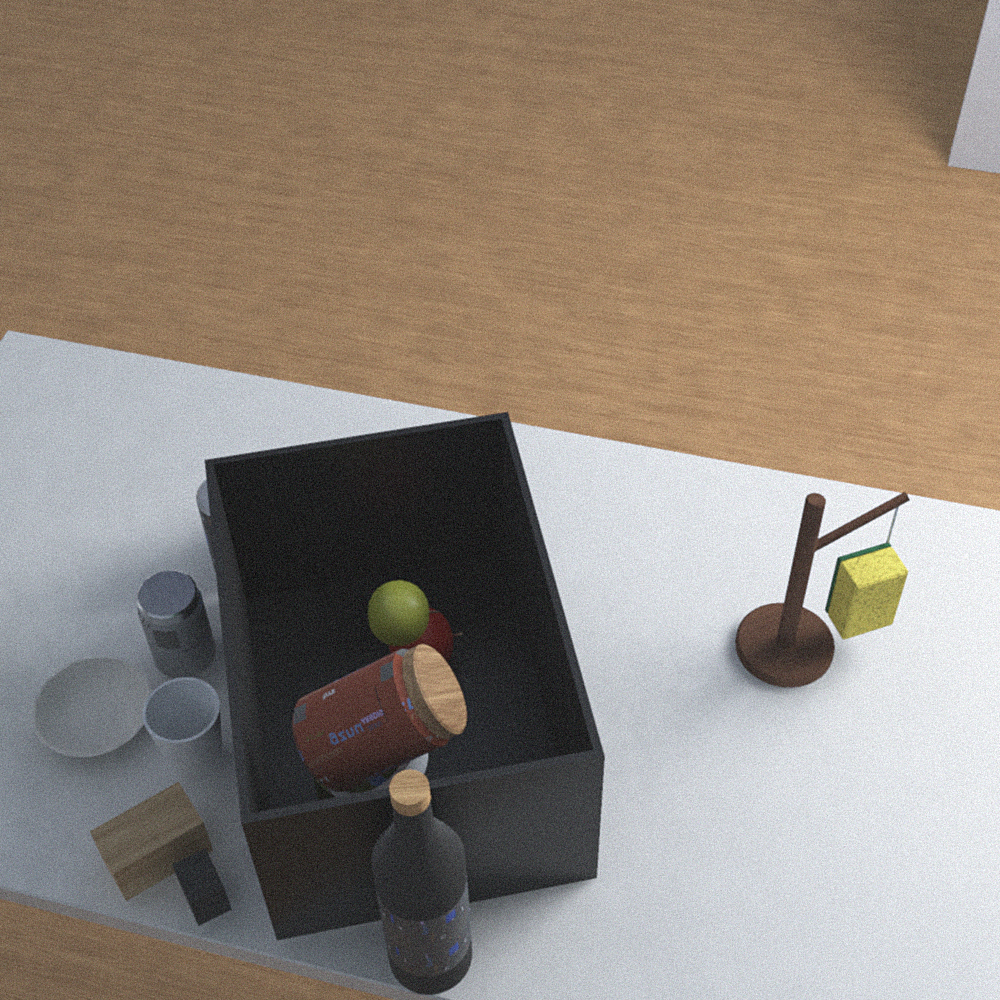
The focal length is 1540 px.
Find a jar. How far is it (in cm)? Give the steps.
Pixel: (378, 718)
Edge pixels: (300, 755), (456, 681)
Span in the image = sqrt((456 - 300)**2 + (755 - 681)**2) = 173 px
True span ~ 14.7 cm
Depth = focal length * true span / span in the image = 1540 * 14.7 / 173 = 130.9 cm
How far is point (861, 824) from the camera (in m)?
1.465
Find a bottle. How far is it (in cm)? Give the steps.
Pixel: (422, 892)
Edge pixels: (376, 886), (466, 878)
Span in the image = sqrt((466 - 376)**2 + (886 - 878)**2) = 90 px
True span ~ 7.3 cm
Depth = focal length * true span / span in the image = 1540 * 7.3 / 90 = 124.9 cm
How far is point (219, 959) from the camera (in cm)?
222.2
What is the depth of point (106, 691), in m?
1.573
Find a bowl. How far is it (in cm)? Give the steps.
Pixel: (91, 706)
Edge pixels: (77, 756), (103, 655)
Span in the image = sqrt((103 - 77)**2 + (756 - 655)**2) = 104 px
True span ~ 10.8 cm
Depth = focal length * true span / span in the image = 1540 * 10.8 / 104 = 159.9 cm
